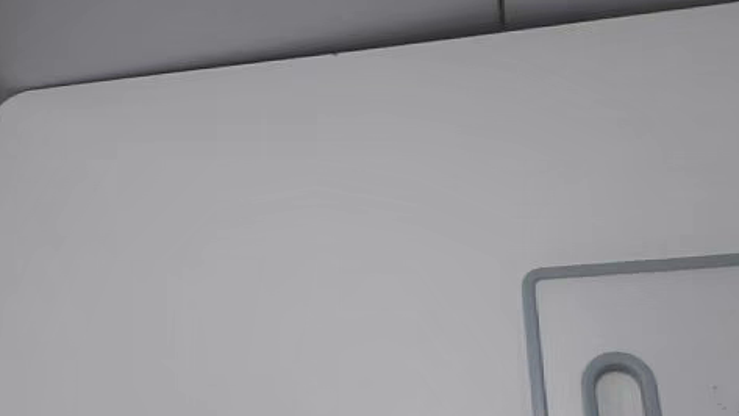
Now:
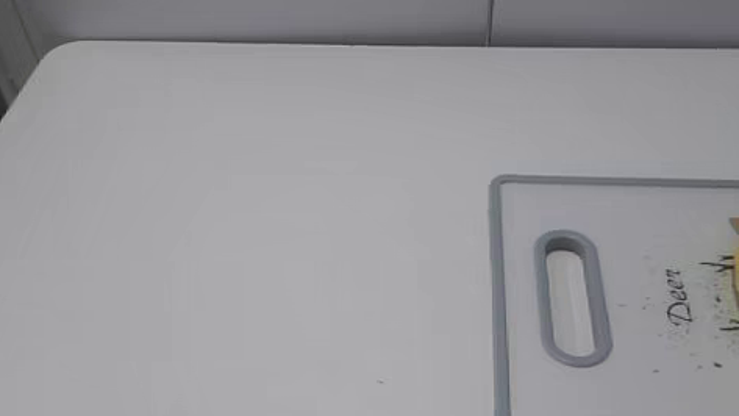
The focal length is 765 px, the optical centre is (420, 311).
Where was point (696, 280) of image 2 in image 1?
out of view
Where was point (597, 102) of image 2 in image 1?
[649, 118]
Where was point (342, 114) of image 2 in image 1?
[341, 180]
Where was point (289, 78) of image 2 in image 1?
[273, 126]
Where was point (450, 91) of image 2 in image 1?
[466, 121]
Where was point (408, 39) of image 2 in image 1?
[407, 34]
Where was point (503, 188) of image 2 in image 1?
[539, 287]
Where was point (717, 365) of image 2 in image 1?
out of view
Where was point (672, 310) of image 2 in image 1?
out of view
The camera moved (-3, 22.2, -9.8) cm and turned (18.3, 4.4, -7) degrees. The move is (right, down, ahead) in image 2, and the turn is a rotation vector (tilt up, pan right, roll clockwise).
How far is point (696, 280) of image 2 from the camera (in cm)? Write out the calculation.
In image 1: out of view, so can't triangulate
Estimated depth ≈ 47.6 cm
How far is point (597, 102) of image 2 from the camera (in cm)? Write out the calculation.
In image 1: (649, 118)
Lens distortion: small
With the camera's turn undone = (649, 118) rotated by (-18.3, -4.4, 7) degrees = (588, 392)
Disparity in y = 392 − 102 = 290 px
Pixels from centre = 392 − 311 = 81 px
Depth = (focal length × move down − pixels from centre × move ahead) / disparity = (765 × 22.2 − 81 × (-9.8)) / 290 = (16983 − (-793.8)) / 290 = 17776.8 / 290 = 61.3 cm
